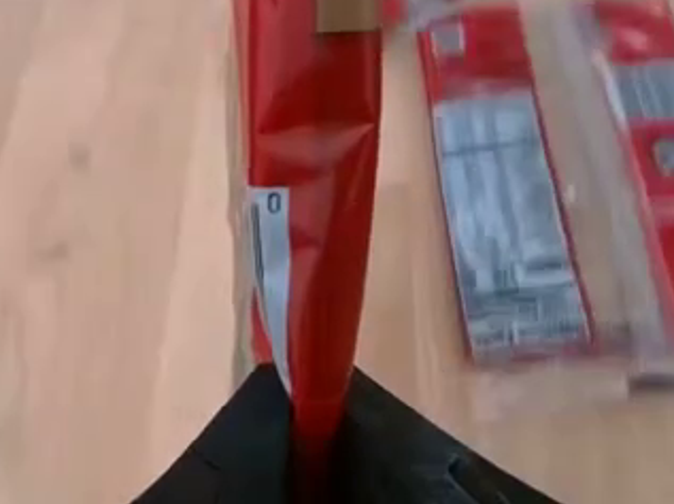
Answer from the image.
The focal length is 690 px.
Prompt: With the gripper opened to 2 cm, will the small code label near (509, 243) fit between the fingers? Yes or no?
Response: No.

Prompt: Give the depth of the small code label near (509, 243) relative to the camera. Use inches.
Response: 9.7 in.

